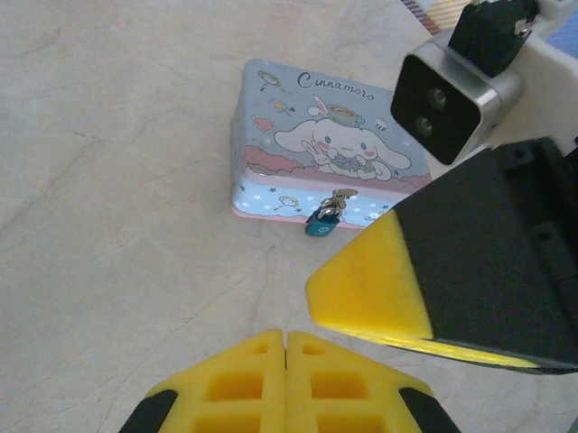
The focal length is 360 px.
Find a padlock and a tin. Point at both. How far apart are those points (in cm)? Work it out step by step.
Padlock: at (322, 219), depth: about 32.3 cm
Tin: at (316, 144), depth: about 29.7 cm
Offset across the image: about 6.3 cm
Depth offset = 32.3 - 29.7 = 2.6 cm
Total distance = sqrt(offset across the image^2 + depth offset^2) = sqrt(6.3^2 + 2.6^2) = 6.8 cm
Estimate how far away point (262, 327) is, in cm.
28.7
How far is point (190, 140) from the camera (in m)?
0.351
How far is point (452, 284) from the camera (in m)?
0.086
